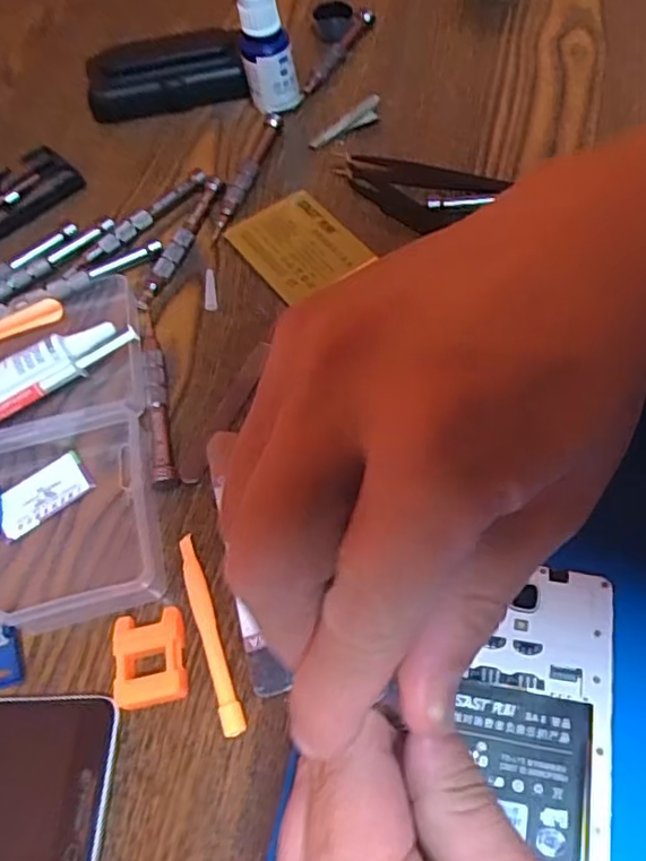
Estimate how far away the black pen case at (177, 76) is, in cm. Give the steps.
Edge pixels: (87, 89), (241, 61)
Real size across the line of sight ≈ 10.1 cm
Apparent size = sqrt((241 - 87)^2 + (89 - 61)^2) = 157 px
Focal length ≈ 680 px
Distance = focal length * real size / apparent size = 680 * 10.1 / 157 = 43.7 cm
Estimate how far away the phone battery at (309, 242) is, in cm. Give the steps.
Edge pixels: (224, 237), (375, 259)
Real size across the line of sight ≈ 8.4 cm
Apparent size = sqrt((375 - 224)^2 + (259 - 237)^2) = 153 px
Distance = focal length * real size / apparent size = 680 * 8.4 / 153 = 37.3 cm
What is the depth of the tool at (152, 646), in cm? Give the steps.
Edge pixels: (164, 607), (163, 704)
Real size across the line of sight ≈ 3.8 cm
Apparent size = sqrt((164 - 163)^2 + (704 - 607)^2) = 97 px
Distance = focal length * real size / apparent size = 680 * 3.8 / 97 = 26.6 cm
